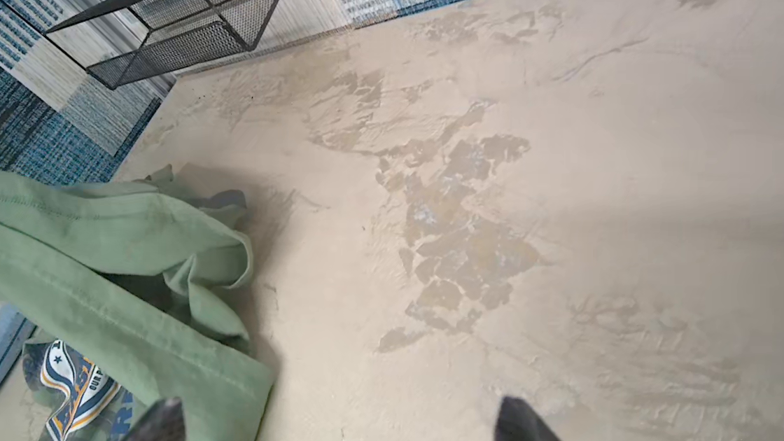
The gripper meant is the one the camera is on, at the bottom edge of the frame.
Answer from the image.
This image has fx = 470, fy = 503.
1. Identify whether the cloth @ column 22, row 241 is left or right of the gripper in the image.
left
2. Robot, how far forward along the approach axis is the cloth @ column 22, row 241 from your fingertips in inches? Leave out the unit.
9.4
